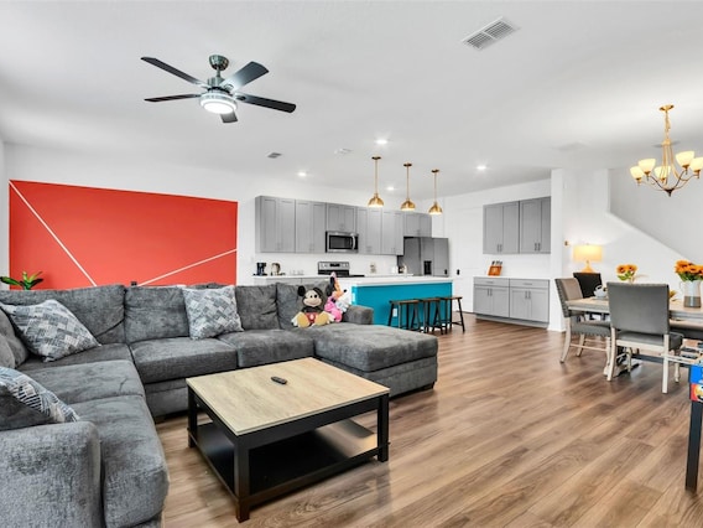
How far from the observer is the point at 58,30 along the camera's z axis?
8.53 feet

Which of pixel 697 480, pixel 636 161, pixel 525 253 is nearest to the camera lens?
pixel 697 480

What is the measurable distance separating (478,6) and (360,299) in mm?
3620

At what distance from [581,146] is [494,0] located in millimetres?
3478

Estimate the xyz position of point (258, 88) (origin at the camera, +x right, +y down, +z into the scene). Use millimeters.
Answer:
(-820, -1545, 3422)

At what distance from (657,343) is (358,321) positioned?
2.77 m

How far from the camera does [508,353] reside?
4722 millimetres

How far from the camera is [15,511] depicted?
3.66 ft

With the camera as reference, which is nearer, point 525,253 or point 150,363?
point 150,363

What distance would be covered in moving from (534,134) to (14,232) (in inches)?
263

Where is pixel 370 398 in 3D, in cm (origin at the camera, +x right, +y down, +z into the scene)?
(11, 73, 210)

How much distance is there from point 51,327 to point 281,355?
5.25 ft

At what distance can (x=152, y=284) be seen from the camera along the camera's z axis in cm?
604

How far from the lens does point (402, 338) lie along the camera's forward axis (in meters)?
3.28

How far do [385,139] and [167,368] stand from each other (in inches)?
137

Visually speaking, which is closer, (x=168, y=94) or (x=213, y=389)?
(x=213, y=389)

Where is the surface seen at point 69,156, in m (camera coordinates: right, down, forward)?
(-3.99, -1.52, 5.59)

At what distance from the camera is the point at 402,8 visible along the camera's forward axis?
2.28 m

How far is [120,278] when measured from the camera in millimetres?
5840

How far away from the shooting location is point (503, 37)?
2.54 meters

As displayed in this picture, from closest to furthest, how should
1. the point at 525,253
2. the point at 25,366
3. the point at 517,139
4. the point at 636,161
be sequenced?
the point at 25,366 → the point at 517,139 → the point at 636,161 → the point at 525,253

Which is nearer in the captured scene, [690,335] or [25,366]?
[25,366]

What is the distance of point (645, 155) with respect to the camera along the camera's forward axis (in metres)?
5.25
